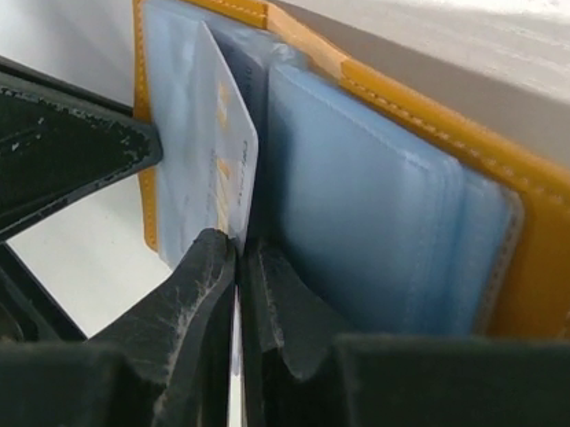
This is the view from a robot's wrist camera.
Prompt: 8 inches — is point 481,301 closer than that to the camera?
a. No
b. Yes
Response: b. Yes

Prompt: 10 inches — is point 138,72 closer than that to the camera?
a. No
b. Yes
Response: b. Yes

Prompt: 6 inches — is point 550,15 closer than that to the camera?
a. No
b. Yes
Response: b. Yes

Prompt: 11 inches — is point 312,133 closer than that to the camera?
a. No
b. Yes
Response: b. Yes

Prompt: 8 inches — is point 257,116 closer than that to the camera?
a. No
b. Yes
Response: b. Yes

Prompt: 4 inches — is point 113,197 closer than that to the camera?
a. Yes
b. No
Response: b. No

